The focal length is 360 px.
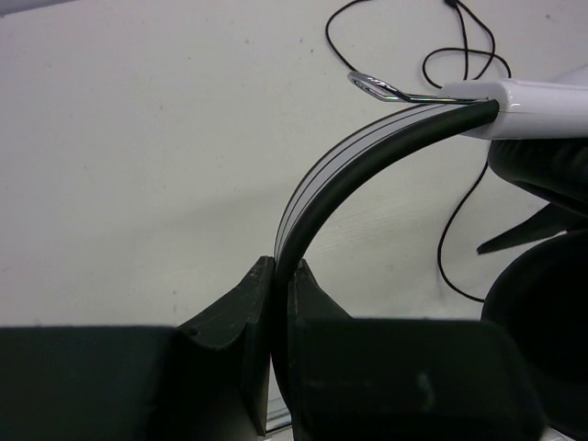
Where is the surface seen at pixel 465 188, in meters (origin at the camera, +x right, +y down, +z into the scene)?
(0.257, -0.055, 0.544)

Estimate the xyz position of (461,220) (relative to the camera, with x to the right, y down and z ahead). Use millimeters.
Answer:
(245, -6, 530)

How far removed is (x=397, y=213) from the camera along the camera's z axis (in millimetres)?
529

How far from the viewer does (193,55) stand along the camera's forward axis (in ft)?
1.905

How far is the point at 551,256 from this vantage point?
195 millimetres

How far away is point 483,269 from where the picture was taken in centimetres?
51.4

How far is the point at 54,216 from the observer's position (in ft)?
1.662

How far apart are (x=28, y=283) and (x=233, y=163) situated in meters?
0.324

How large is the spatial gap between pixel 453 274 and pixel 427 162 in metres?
0.174

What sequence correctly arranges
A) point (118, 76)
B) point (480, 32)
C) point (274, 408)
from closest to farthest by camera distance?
point (274, 408) < point (118, 76) < point (480, 32)

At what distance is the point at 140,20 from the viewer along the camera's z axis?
593mm

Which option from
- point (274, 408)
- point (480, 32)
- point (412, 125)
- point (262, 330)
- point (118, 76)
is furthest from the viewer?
point (480, 32)

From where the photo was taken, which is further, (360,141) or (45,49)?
(45,49)

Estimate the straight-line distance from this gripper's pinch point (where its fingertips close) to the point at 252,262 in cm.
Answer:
36.0

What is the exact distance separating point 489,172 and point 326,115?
26.7 centimetres

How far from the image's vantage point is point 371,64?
0.591m

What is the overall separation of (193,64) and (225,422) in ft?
2.004

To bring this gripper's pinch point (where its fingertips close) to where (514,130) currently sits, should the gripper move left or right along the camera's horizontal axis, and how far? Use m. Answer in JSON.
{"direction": "right", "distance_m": 0.079}

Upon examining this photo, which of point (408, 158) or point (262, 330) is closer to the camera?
point (262, 330)

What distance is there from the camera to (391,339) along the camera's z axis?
0.034m

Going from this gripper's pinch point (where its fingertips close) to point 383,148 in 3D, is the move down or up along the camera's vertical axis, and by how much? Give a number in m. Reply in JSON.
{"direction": "up", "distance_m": 0.042}

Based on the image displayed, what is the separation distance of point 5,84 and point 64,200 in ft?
0.727

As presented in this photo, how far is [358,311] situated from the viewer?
0.492m

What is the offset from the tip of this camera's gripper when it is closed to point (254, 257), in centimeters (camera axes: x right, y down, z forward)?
(-5.4, 2.9, 35.5)

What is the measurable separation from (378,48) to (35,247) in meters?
0.609

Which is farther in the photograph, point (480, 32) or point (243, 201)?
point (480, 32)

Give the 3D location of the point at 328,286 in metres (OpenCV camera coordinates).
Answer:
(0.044, 0.085, 0.499)
